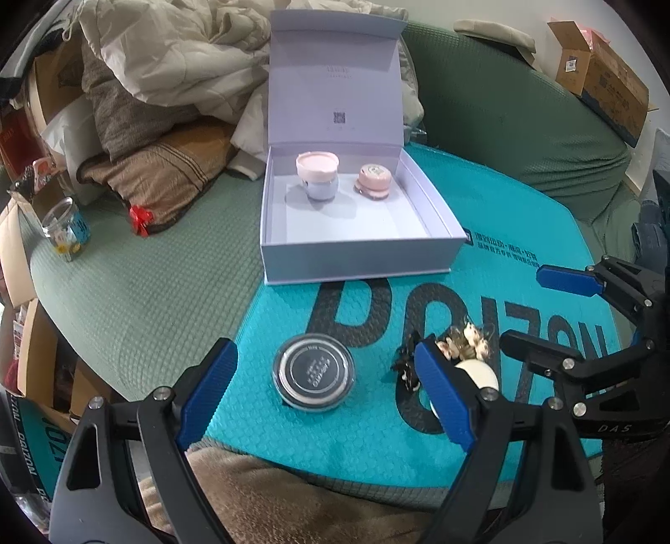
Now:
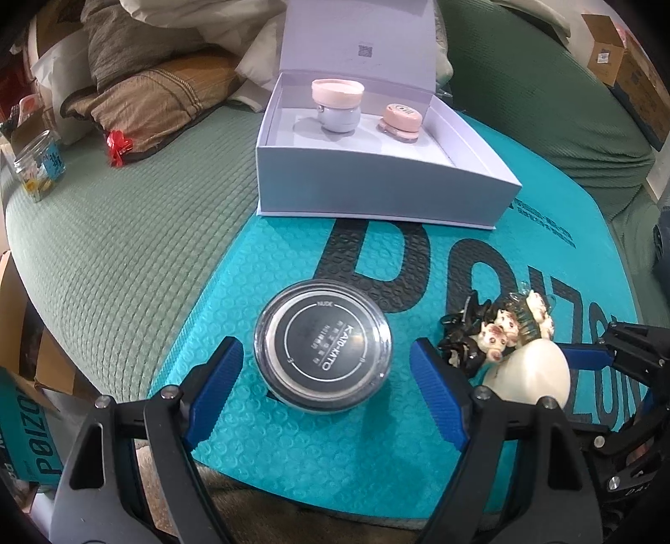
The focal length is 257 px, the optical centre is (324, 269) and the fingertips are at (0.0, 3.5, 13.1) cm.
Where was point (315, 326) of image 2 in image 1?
[308, 361]
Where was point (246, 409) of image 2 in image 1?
[270, 413]
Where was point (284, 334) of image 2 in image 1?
[290, 367]
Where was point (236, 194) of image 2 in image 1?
[247, 265]
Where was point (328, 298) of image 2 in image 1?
[314, 344]
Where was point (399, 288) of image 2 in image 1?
[366, 330]
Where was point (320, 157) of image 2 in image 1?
[306, 248]
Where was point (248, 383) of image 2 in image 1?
[270, 398]
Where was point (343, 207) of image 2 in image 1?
[326, 274]
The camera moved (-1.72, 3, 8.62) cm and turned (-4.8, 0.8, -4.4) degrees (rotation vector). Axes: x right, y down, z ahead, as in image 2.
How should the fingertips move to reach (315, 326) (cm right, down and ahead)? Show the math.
Same point in image 1: (308, 361)
Lens distortion: too large to triangulate
Estimated depth ≈ 11.6 cm
Right of the camera = (x − centre x) × depth / focal length = (315 − 324) × 11.6 / 257 = -0.4 cm
Down from the camera = (y − centre y) × depth / focal length = (326 − 269) × 11.6 / 257 = 2.6 cm
From the fingertips = (right, down, depth) − fingertips = (-0.4, 2.6, 11.6) − (0.0, 3.5, 13.1) = (-0.4, -0.9, -1.5) cm
Between the fingers? maybe
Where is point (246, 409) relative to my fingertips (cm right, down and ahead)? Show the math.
Same point in image 1: (270, 413)
Lens distortion: too large to triangulate
Estimated depth ≈ 12.2 cm
Right of the camera ≈ -4.3 cm
Down from the camera ≈ 7.7 cm
From the fingertips = (right, down, depth) − fingertips = (-4.3, 7.7, 12.2) − (0.0, 3.5, 13.1) = (-4.3, 4.2, -0.9) cm
Between the fingers? no
